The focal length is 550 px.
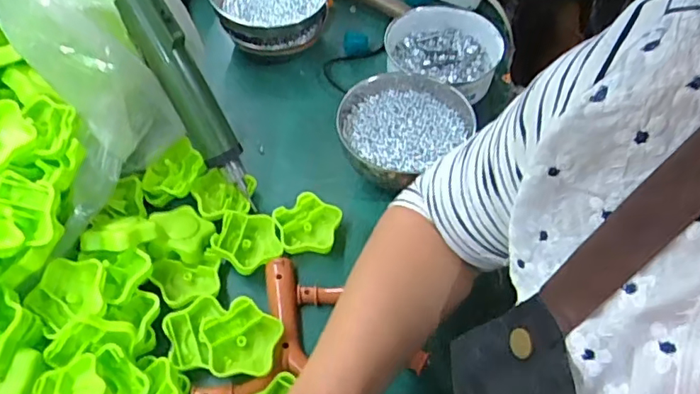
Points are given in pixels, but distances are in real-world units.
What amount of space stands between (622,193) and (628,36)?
6.9cm

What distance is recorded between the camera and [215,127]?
557 millimetres

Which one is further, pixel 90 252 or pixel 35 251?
pixel 90 252

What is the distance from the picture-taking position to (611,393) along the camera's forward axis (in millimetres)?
257

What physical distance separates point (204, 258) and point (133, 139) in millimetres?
138

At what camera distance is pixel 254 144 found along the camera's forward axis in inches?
24.96

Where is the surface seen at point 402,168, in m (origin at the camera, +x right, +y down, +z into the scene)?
(0.054, -0.030, 0.568)

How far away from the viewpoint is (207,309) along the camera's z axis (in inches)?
20.25

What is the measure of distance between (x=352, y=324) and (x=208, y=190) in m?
0.29

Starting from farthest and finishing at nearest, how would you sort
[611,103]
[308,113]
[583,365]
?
[308,113] → [583,365] → [611,103]

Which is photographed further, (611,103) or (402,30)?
(402,30)

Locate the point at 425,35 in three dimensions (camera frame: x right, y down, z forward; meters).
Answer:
(0.094, -0.201, 0.684)

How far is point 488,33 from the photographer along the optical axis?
2.140ft

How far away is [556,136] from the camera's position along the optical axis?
259 mm

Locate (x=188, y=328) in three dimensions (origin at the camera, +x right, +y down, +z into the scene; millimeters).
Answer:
(-150, 121, 507)

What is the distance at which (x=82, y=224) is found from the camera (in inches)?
19.69

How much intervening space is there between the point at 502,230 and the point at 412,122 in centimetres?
27.6

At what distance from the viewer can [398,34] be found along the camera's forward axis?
2.239ft

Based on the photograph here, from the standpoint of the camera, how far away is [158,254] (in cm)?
53.6

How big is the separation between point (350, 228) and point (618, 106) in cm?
37.0

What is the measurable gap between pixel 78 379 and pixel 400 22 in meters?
0.51

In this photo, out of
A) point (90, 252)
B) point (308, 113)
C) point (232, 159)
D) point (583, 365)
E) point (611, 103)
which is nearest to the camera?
point (611, 103)

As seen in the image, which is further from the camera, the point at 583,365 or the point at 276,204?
the point at 276,204
